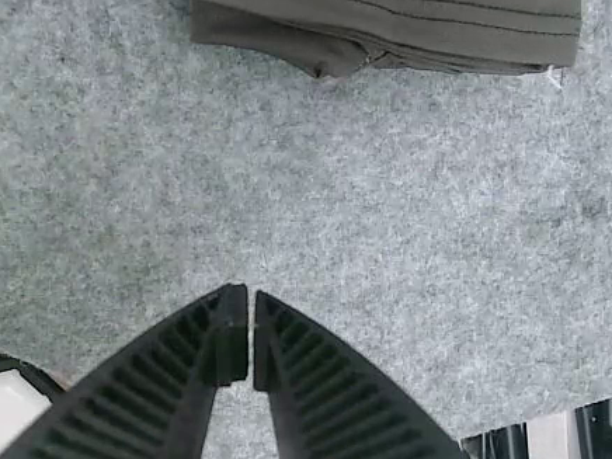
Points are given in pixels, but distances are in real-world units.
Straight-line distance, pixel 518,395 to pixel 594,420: 91.8 centimeters.
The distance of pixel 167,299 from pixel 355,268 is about 8.1 centimeters.
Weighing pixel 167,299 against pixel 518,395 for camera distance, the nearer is pixel 167,299.
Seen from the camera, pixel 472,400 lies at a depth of 30.7 centimeters.
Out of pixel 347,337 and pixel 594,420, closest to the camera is pixel 347,337.
